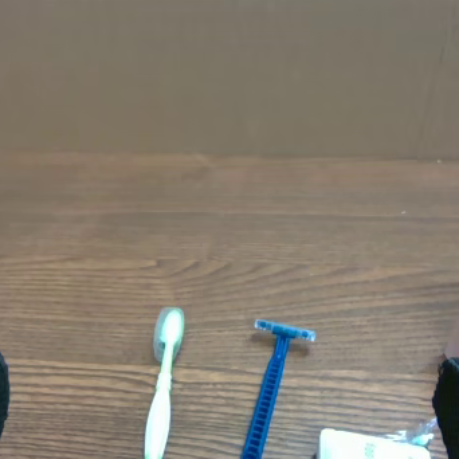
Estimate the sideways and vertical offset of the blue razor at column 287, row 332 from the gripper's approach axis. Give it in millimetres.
right: 44 mm, down: 137 mm
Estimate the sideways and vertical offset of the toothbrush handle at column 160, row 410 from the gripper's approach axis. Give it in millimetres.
left: 38 mm, down: 142 mm
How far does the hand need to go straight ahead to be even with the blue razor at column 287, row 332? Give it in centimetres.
around 17.2 cm
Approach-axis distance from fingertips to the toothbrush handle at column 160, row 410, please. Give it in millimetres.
around 110 mm
